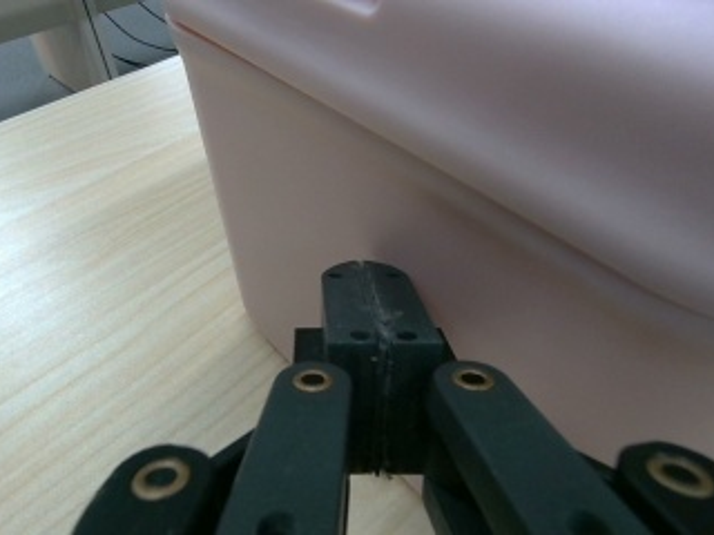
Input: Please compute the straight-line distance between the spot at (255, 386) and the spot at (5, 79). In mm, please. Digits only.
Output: 2194
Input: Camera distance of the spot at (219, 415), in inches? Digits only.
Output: 7.2
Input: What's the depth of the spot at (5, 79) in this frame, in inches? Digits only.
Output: 69.5
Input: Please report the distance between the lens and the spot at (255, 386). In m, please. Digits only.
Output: 0.191
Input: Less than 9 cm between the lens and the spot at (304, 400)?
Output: yes
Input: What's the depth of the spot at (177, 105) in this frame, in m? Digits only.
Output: 0.346
